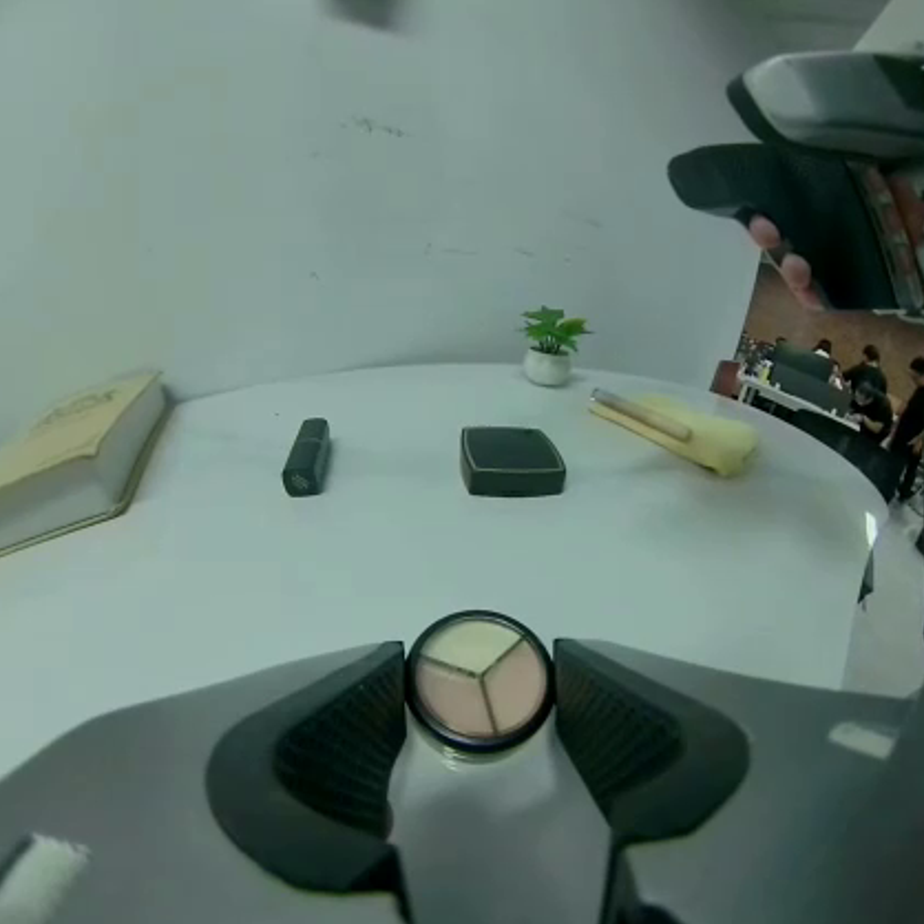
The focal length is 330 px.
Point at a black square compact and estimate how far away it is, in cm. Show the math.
Position in the image: (513, 460)
Opposite edges: (460, 462), (562, 462)
Size in pixels = 562 - 460 = 102 px
Physical size ≈ 6.7 cm
Depth = focal length * physical size / size in pixels = 330 * 6.7 / 102 = 21.7 cm
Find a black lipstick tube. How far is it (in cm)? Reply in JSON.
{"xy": [306, 456], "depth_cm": 19.4}
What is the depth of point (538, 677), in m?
0.10
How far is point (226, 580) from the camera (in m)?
0.13
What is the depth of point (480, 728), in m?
0.10
